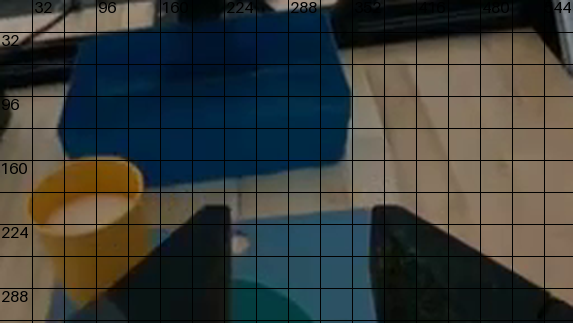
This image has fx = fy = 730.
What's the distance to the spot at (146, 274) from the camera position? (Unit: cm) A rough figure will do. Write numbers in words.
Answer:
Eight centimetres.
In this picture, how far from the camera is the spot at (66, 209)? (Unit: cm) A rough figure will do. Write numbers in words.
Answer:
Fifty-one centimetres.
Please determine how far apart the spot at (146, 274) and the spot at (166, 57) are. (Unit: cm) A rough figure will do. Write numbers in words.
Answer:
Seventy-one centimetres.
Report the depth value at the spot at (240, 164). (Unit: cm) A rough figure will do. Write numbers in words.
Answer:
Sixty-four centimetres.
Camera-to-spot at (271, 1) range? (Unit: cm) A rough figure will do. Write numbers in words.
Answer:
Ninety-two centimetres.
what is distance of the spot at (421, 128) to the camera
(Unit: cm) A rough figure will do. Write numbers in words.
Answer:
Sixty-nine centimetres.
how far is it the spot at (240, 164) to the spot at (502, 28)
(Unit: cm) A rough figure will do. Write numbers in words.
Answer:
Thirty-seven centimetres.
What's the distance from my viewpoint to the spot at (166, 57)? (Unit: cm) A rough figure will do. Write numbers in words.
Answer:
Seventy-seven centimetres.
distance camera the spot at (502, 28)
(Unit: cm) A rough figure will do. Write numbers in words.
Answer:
Eighty-three centimetres.
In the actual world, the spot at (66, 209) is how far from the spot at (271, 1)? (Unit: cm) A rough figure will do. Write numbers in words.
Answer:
Fifty centimetres.
